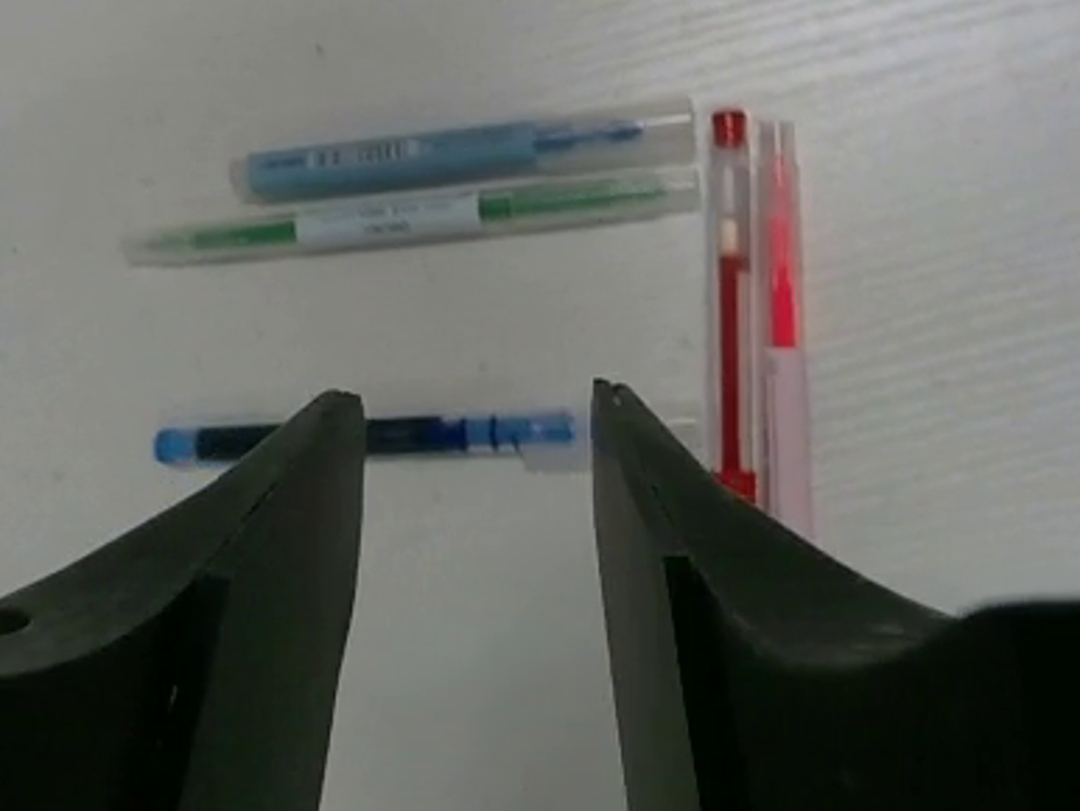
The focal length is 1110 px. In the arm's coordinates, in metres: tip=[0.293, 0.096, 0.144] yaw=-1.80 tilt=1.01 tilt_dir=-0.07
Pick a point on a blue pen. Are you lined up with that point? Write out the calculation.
Blue pen: pixel (636, 135)
Where the gripper would land, going straight down: (624, 402)
Offset right in the picture ≈ 0.006 m
Offset up in the picture ≈ 0.063 m
Picture right, in the arm's axes = (cos(yaw), sin(yaw)) = (cos(-1.80), sin(-1.80)) = (-0.227, -0.974)
Picture up, in the arm's axes = (-sin(yaw), cos(yaw)) = (0.974, -0.227)
Move = offset right * picture right + offset up * picture up = 0.006 * (-0.227, -0.974) + 0.063 * (0.974, -0.227) = (0.060, -0.020) m
New position = tip + move = (0.293, 0.096) + (0.060, -0.020) = (0.353, 0.076) m
Distance to move = sqrt(0.060^2 + (-0.020)^2) = 0.063 m
Lined up (within 0.02 m)? 0.063 >= 0.02, so no
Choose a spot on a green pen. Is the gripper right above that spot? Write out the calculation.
Green pen: pixel (580, 202)
Where the gripper would land, going straight down: (624, 402)
Offset right in the picture ≈ -0.008 m
Offset up in the picture ≈ 0.047 m
Picture right, in the arm's axes = (cos(yaw), sin(yaw)) = (cos(-1.80), sin(-1.80)) = (-0.227, -0.974)
Picture up, in the arm's axes = (-sin(yaw), cos(yaw)) = (0.974, -0.227)
Move = offset right * picture right + offset up * picture up = -0.008 * (-0.227, -0.974) + 0.047 * (0.974, -0.227) = (0.048, -0.003) m
New position = tip + move = (0.293, 0.096) + (0.048, -0.003) = (0.341, 0.093) m
Distance to move = sqrt(0.048^2 + (-0.003)^2) = 0.048 m
Lined up (within 0.02 m)? 0.048 >= 0.02, so no
